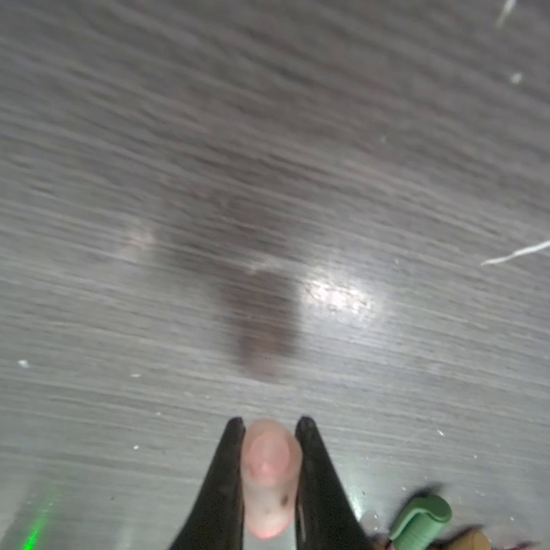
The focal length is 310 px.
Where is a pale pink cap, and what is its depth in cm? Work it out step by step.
Location: (270, 448)
Edge pixels: (241, 475), (298, 484)
Apparent span = √((298 − 241)² + (484 − 475)²) = 58 px
Real span ≈ 1.3 cm
Depth = focal length × real span ÷ apparent span = 310 × 1.3 ÷ 58 = 6.9 cm
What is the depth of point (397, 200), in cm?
7.7
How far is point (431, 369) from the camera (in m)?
0.111
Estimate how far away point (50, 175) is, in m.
0.072
